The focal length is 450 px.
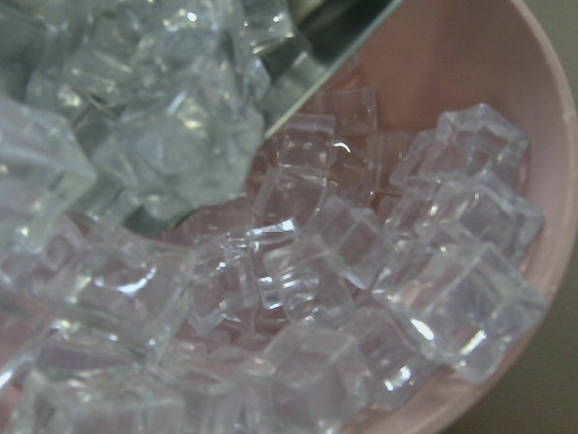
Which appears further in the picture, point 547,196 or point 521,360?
point 521,360

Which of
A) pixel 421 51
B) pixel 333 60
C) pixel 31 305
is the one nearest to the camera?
pixel 31 305

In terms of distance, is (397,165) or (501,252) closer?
(501,252)

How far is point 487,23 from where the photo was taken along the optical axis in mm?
156

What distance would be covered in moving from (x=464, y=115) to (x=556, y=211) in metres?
0.047

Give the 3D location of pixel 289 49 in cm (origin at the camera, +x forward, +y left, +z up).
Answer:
(12.3, 0.0, 4.6)

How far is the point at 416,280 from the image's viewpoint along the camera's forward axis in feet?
0.373

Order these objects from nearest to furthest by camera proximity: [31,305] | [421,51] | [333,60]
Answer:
[31,305]
[333,60]
[421,51]

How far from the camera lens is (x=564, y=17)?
266 mm

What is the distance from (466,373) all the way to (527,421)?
114mm

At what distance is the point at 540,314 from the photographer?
0.103 meters

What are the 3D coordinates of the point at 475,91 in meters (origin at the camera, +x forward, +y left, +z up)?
(0.170, -0.072, 0.048)

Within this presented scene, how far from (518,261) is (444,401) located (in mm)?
45

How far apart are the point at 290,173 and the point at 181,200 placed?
0.078 meters

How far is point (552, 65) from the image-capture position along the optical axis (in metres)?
0.137

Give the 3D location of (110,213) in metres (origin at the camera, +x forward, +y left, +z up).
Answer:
(0.115, 0.046, 0.001)

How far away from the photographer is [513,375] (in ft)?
0.620

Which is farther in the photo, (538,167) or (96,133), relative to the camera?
(538,167)

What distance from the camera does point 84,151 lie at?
0.365 feet

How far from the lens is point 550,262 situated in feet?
0.371

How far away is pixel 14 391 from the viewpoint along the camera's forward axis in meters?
0.093

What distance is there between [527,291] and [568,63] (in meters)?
0.208

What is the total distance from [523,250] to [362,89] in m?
0.110
